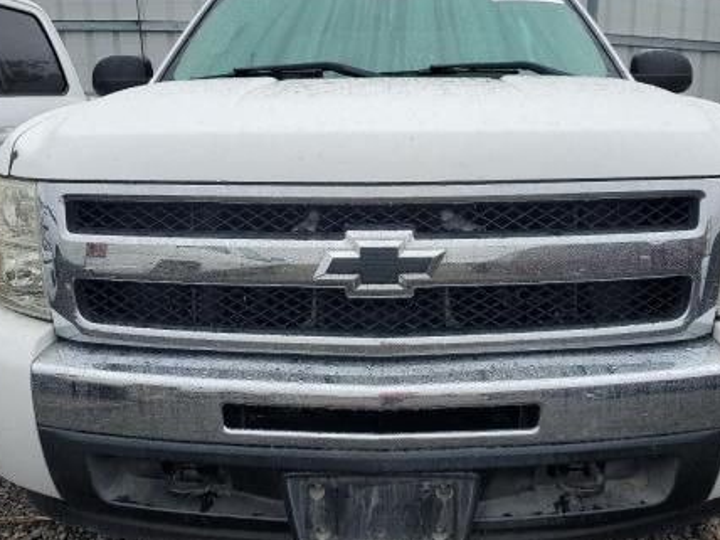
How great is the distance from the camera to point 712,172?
5.22ft

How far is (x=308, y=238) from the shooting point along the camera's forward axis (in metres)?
1.59

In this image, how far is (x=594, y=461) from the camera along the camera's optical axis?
1556 millimetres

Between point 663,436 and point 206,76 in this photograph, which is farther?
point 206,76

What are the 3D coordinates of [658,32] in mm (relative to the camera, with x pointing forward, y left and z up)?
(13543, -5651, 4491)

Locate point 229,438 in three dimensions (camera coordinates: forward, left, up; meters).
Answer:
(1.59, 0.27, -0.36)

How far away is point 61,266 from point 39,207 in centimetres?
14

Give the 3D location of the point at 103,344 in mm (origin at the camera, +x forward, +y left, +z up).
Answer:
(1731, 585, -169)

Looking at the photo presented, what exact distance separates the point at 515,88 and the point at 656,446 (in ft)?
3.40

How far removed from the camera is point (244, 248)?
5.24ft

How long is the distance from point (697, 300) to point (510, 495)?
610 millimetres

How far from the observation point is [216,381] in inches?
62.1

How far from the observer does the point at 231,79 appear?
2.44 meters

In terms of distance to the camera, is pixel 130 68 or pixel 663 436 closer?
pixel 663 436

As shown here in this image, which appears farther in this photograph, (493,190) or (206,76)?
(206,76)

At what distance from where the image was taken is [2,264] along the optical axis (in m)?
1.81

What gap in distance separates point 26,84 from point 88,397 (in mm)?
3407

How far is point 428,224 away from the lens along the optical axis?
160 centimetres

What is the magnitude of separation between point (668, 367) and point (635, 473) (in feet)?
0.93

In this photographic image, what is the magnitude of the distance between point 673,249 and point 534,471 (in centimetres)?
58

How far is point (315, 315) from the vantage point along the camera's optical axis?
163 cm
